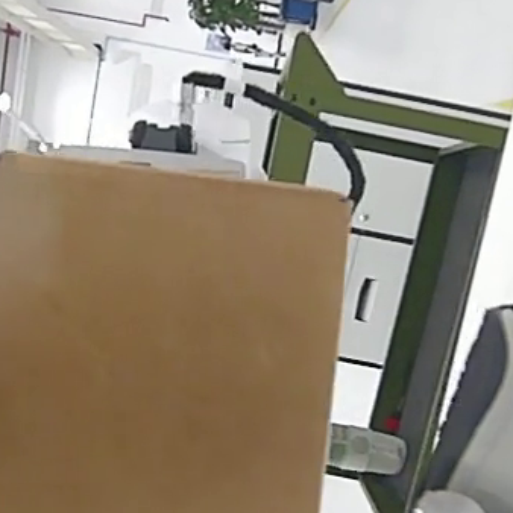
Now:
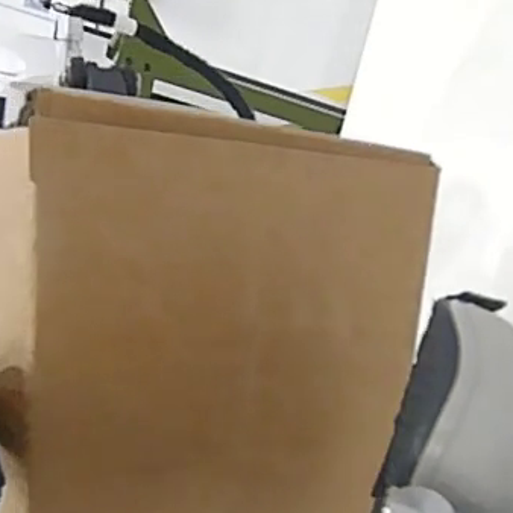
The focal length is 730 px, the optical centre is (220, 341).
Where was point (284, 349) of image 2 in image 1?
moved
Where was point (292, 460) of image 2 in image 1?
moved
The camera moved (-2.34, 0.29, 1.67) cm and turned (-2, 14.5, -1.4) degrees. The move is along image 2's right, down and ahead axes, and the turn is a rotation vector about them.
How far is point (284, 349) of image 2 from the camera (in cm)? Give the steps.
Match in image 1: it moved, so can't triangulate
Estimated depth ≈ 13.6 cm
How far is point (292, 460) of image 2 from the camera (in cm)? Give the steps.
Match in image 1: it moved, so can't triangulate
Estimated depth ≈ 14.3 cm
